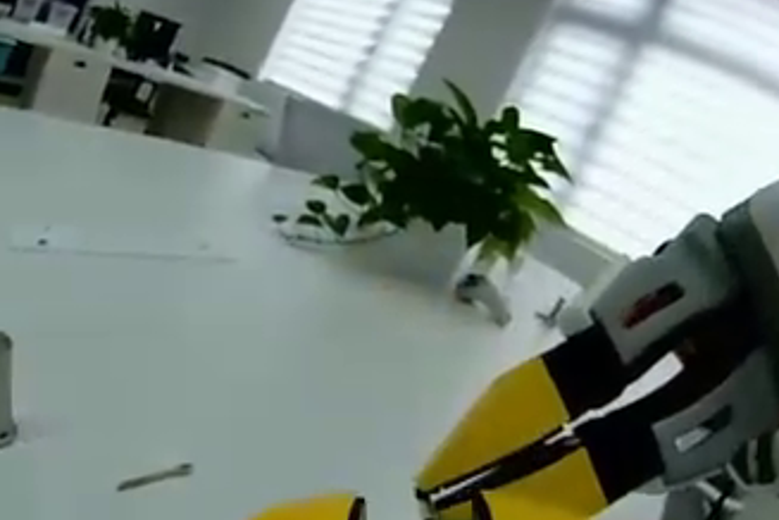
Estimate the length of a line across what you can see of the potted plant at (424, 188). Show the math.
Physical span ≈ 38.1 cm
Edge pixels: (365, 131), (499, 261)
Span in pixels = √((499 − 365)² + (261 − 131)²) = 187 px
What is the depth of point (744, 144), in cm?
200.4
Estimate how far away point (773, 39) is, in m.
1.88
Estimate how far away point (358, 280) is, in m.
0.76
